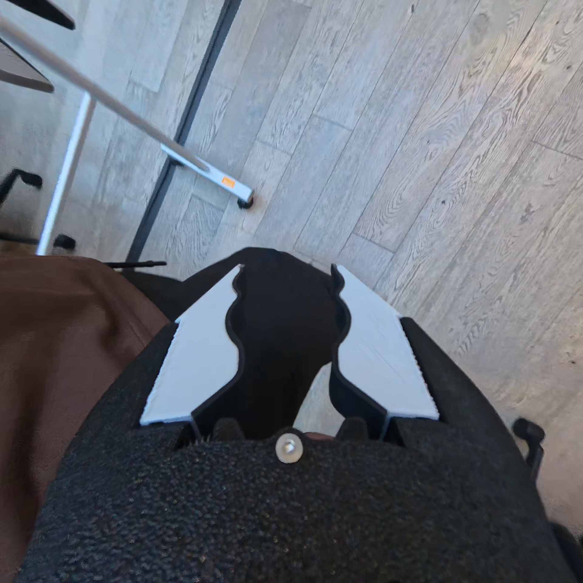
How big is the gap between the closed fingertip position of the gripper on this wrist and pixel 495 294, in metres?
0.919

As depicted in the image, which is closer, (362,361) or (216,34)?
(362,361)

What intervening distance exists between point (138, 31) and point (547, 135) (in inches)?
62.04

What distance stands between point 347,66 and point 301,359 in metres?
1.056

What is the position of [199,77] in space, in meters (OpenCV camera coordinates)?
(-0.372, -0.863, 0.988)

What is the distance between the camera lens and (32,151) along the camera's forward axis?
125.9 centimetres

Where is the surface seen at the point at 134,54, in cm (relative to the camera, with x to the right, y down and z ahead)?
(-67.4, -102.1, 105.3)

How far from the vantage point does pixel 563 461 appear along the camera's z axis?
0.779 m

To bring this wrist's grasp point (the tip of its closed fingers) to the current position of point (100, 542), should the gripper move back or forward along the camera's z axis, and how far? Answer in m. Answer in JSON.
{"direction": "back", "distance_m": 0.113}

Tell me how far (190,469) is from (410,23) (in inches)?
48.22

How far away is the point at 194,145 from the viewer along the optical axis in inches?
40.30

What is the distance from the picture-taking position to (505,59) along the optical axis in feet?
2.393

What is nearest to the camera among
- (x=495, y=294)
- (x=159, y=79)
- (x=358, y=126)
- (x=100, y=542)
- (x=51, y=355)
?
(x=100, y=542)

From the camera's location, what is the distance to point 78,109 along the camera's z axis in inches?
45.49

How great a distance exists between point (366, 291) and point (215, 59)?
4.243ft

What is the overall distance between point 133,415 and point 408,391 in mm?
72

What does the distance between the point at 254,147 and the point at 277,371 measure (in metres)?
0.990

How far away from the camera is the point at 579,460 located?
76.8 cm

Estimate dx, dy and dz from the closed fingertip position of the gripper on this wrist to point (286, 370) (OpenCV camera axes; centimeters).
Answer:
(-0.4, 8.4, 6.3)

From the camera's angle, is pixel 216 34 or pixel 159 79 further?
pixel 159 79

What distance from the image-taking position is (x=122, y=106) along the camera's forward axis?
0.579 meters

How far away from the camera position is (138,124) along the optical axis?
2.088ft

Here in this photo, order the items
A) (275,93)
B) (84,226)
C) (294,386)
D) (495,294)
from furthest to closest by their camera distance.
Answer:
(84,226) → (275,93) → (495,294) → (294,386)

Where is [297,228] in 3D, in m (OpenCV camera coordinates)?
(0.022, -0.242, 0.945)

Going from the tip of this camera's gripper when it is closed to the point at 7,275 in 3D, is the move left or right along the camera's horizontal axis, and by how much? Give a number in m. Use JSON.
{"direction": "left", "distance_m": 0.188}

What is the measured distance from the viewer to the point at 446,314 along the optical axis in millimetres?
836

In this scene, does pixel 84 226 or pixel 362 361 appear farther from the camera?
pixel 84 226
